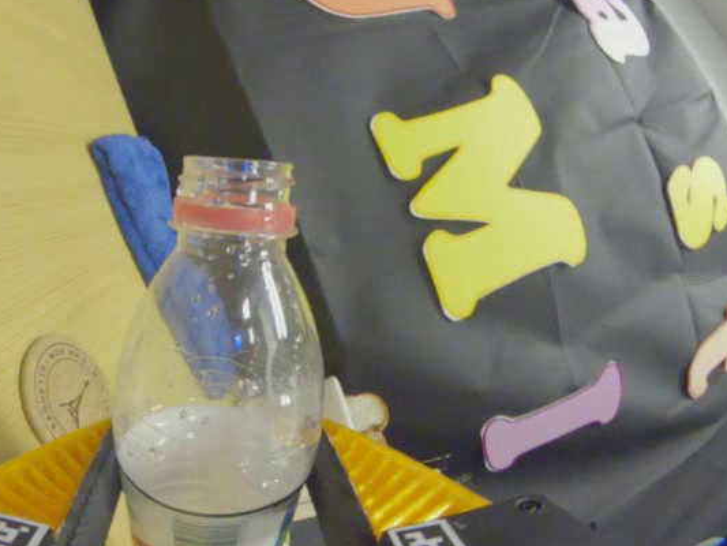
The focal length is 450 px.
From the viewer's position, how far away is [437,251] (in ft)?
2.320

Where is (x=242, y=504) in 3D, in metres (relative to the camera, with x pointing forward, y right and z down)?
(0.100, -0.026, 0.072)

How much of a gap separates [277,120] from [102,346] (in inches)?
19.44

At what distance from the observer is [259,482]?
0.335ft

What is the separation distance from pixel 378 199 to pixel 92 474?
0.632 metres

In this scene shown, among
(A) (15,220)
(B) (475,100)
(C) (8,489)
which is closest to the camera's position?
(C) (8,489)

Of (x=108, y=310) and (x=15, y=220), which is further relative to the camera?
(x=108, y=310)

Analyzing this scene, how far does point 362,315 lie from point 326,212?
0.190 meters

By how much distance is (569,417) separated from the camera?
0.756m

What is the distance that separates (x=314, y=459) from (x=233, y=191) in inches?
3.48

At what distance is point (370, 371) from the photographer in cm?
70.2

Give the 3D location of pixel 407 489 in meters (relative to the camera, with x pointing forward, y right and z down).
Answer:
(0.099, 0.015, 0.061)

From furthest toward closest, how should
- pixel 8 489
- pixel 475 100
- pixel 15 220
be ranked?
pixel 475 100 > pixel 15 220 > pixel 8 489

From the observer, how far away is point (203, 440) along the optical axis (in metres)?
0.098

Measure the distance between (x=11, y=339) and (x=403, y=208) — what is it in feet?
1.938

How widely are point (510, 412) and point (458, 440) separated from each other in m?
0.108

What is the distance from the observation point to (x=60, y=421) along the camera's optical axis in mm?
195

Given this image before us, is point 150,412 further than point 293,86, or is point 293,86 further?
point 293,86

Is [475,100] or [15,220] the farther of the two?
[475,100]

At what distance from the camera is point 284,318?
0.109 metres

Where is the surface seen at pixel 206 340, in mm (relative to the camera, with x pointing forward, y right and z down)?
(99, -37, 19)

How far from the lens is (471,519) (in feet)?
0.260

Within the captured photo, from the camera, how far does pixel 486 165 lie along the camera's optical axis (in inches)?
28.29
